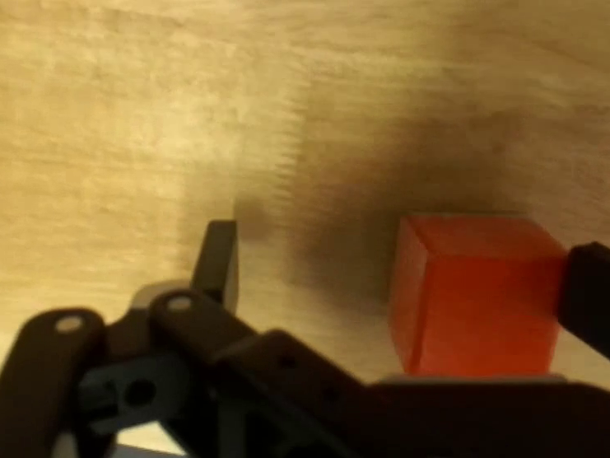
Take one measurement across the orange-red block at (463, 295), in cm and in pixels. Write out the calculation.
True size ≈ 4.2 cm
Edges: (391, 292), (557, 299)
Size in the image = √((557 − 391)² + (299 − 292)²) = 166 px
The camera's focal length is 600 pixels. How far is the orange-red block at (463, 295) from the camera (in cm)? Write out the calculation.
Depth = focal length × true size ÷ size in the image = 600 × 4.2 ÷ 166 = 15.2 cm
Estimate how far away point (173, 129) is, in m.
0.170
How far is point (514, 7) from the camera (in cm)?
15.0
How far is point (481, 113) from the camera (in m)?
0.160
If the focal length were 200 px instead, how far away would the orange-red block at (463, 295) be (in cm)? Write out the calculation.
Depth = focal length × true size ÷ size in the image = 200 × 4.2 ÷ 166 = 5.1 cm
